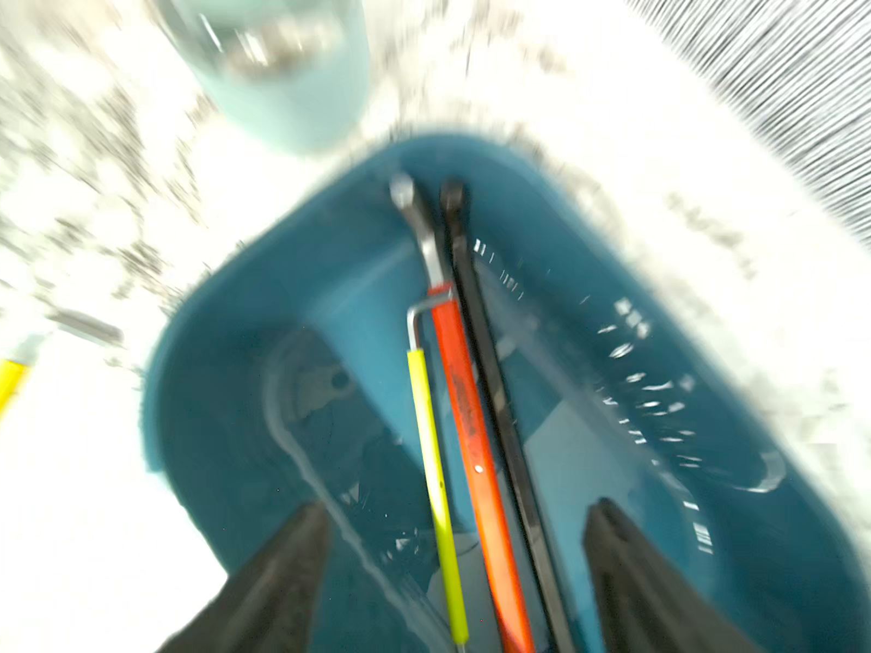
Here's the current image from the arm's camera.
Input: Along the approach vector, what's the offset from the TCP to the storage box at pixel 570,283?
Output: Approximately 86 millimetres
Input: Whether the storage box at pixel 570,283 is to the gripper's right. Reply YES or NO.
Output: YES
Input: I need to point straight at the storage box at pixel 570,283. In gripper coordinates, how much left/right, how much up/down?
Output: 46 millimetres to the right, 31 millimetres up
